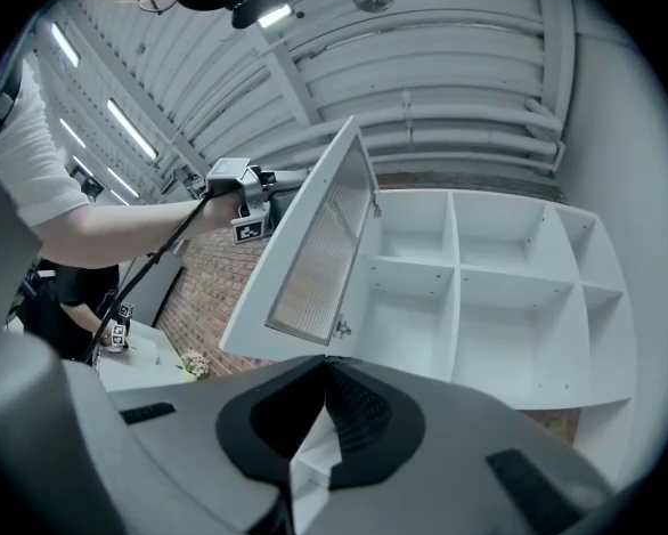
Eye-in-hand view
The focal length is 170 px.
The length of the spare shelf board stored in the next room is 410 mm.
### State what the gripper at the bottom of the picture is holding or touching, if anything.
The gripper doesn't appear to be holding or touching anything.

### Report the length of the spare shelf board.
The spare shelf board is 410 mm long.

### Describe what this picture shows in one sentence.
A wide-angle view from a gripper shows a person's arm with a hand-held device at the open glass-paneled door of an empty white wall cabinet, in a room with a brick wall and a white ceiling with pipes.

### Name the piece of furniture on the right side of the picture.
A white cabinet with empty compartments

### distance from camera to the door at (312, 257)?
12.1 in

